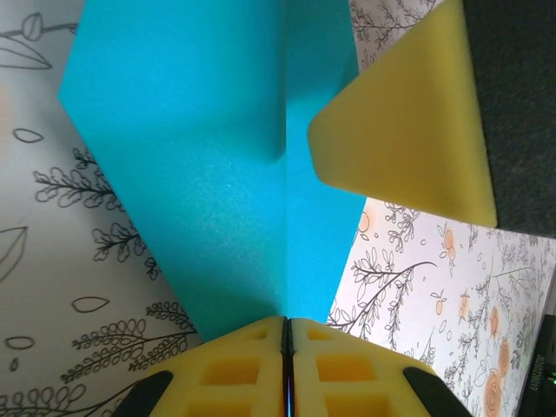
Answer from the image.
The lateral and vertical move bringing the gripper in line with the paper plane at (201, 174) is 2.2 centimeters left and 4.2 centimeters up.
